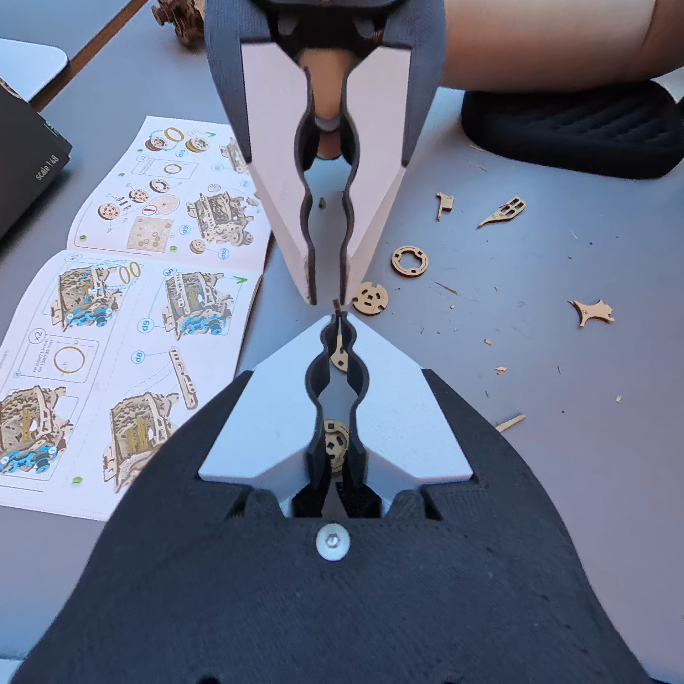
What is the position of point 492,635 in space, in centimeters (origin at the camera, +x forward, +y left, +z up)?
(4.0, -2.1, -4.1)

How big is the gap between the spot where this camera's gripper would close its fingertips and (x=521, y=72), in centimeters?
26.3

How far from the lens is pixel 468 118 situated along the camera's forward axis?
10.05 inches

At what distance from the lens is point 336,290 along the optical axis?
0.196 metres

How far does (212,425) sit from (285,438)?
0.021 metres

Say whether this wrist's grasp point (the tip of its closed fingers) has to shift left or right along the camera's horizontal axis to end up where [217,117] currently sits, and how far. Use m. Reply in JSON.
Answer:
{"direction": "left", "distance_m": 0.113}

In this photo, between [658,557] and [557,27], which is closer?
[658,557]

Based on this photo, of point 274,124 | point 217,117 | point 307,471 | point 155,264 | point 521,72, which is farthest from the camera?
point 217,117

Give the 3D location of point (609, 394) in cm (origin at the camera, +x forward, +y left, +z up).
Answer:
(17.1, -16.0, -3.1)

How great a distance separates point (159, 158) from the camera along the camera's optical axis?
0.784ft

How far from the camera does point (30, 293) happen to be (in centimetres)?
18.3

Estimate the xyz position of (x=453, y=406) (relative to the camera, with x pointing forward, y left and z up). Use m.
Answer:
(0.082, -0.032, -0.018)

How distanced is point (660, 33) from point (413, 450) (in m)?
0.372

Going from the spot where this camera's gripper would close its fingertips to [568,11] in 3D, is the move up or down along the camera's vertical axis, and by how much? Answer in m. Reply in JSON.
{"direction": "up", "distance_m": 0.224}

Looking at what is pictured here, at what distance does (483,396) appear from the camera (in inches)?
6.70

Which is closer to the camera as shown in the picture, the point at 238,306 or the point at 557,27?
the point at 238,306

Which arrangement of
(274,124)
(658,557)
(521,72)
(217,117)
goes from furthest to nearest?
(217,117), (521,72), (658,557), (274,124)

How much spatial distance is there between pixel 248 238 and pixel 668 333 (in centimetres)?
28.8

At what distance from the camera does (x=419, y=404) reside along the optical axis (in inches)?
3.26

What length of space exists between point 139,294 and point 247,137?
0.125 metres

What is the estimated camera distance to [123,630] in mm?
41

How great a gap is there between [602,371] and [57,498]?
312mm

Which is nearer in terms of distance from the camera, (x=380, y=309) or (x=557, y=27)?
(x=380, y=309)

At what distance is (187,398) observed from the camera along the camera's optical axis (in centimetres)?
16.5

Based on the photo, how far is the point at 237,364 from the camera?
175mm

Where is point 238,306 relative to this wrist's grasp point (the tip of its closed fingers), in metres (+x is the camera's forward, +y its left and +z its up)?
(0.030, 0.065, 0.008)
